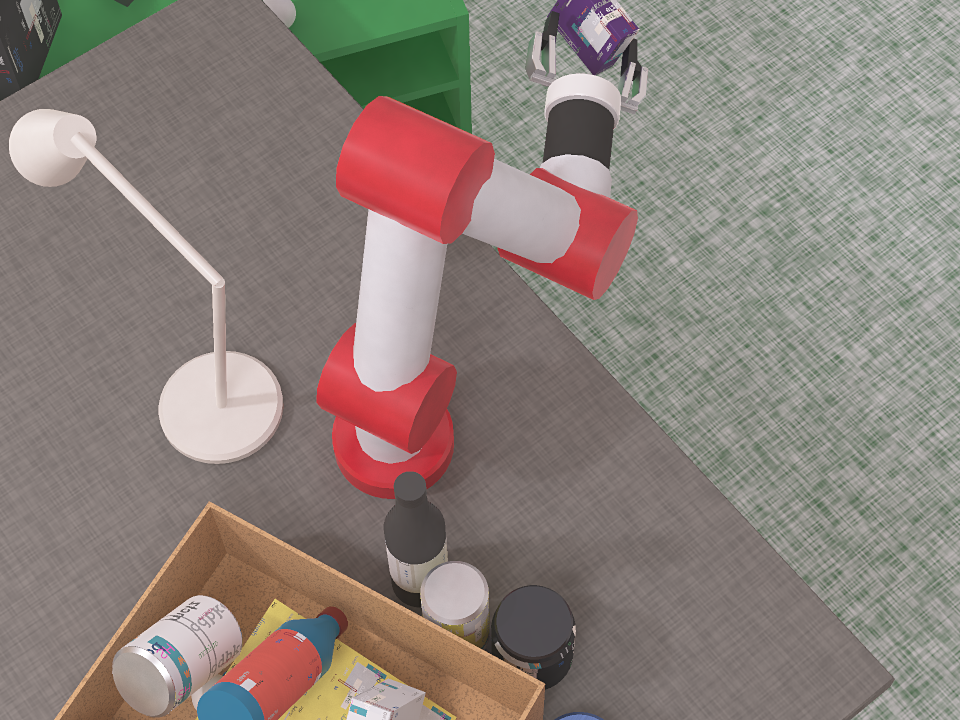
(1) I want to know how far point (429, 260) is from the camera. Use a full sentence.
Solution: From where the picture was taken, point (429, 260) is about 158cm away.
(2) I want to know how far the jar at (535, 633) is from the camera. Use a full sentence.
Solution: From where the picture was taken, the jar at (535, 633) is about 166cm away.
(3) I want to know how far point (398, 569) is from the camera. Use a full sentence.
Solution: From where the picture was taken, point (398, 569) is about 170cm away.
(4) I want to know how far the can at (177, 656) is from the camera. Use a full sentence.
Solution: From where the picture was taken, the can at (177, 656) is about 157cm away.
